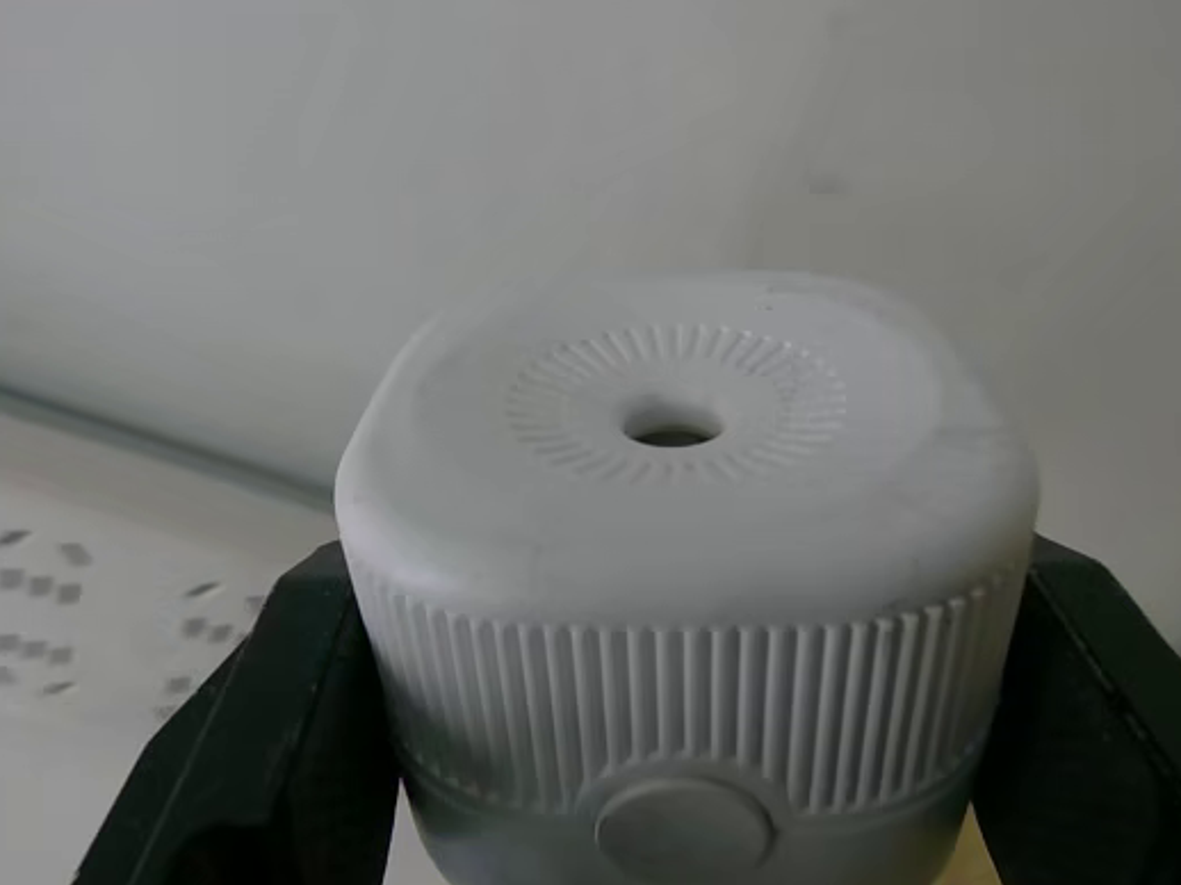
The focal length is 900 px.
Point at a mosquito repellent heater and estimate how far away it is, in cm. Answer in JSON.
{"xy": [680, 553], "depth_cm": 6.1}
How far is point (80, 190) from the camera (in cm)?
17.7
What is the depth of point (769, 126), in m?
0.159
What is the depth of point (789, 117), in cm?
15.7
